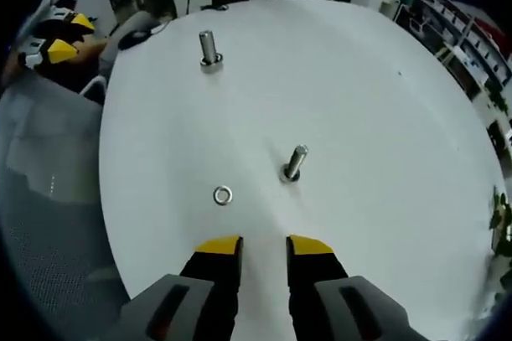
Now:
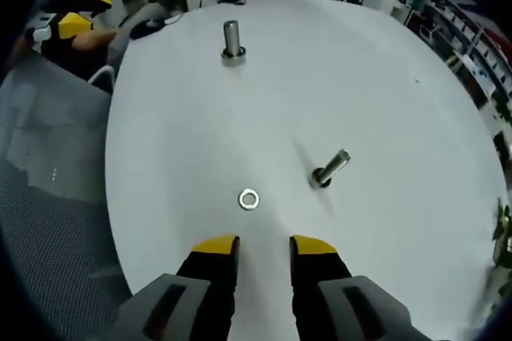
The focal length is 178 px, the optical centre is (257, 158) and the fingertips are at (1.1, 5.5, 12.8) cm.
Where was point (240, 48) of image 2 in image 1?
[217, 55]
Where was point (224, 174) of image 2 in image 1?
[203, 174]
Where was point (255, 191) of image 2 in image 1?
[228, 187]
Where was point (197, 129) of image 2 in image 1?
[179, 134]
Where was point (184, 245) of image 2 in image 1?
[177, 246]
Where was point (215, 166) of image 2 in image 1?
[195, 167]
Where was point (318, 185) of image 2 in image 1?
[287, 180]
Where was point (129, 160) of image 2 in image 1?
[121, 166]
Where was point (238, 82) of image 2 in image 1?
[216, 88]
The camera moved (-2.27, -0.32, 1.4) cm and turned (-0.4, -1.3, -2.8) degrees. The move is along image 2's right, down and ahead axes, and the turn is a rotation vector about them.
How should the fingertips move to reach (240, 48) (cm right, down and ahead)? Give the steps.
Same point in image 1: (217, 55)
Lens distortion: too large to triangulate
Depth by eye ~ 21.2 cm
Right of the camera ~ -2.5 cm
Down from the camera ~ -15.3 cm
Offset = (right, down, depth) - fingertips = (-2.5, -15.3, 21.2) - (1.1, 5.5, 12.8) = (-3.6, -20.8, 8.4) cm
Between the fingers? no
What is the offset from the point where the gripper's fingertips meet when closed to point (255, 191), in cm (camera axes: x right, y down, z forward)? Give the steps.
Same point in image 1: (228, 187)
Lens distortion: small
Corrected for the turn = (228, 187) rotated by (0.4, 1.3, 2.8) degrees = (231, 184)
Parallax in x = 231 - 255 = -24 px
Pixels from centre = 231 - 257 = -26 px
Depth = (focal length * move right - pixels from centre * move ahead) / parallax = (178 * (-2.27) - (-26) * 1.4) / (-24) = (-404.06 - (-36.4)) / (-24) = -367.66 / (-24) = 15.3 cm
Right of the camera = (x - centre x) * depth / focal length = (255 - 257) * 15.3 / 178 = -0.2 cm
Down from the camera = (y - centre y) * depth / focal length = (191 - 158) * 15.3 / 178 = 2.8 cm
Offset = (right, down, depth) - fingertips = (-0.2, 2.8, 15.3) - (1.1, 5.5, 12.8) = (-1.3, -2.7, 2.5) cm
Between the fingers? no
